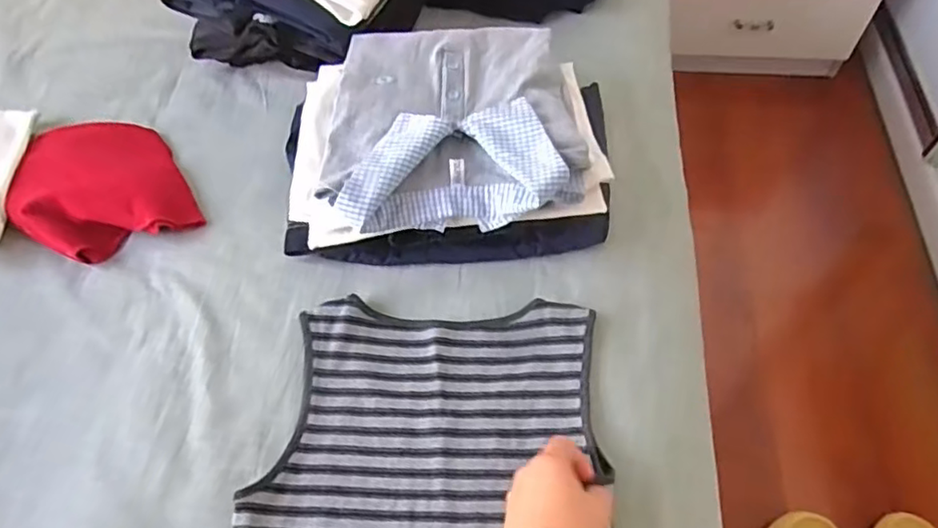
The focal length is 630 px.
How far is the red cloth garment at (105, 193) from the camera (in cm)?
69.4
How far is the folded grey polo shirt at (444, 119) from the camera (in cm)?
65.3
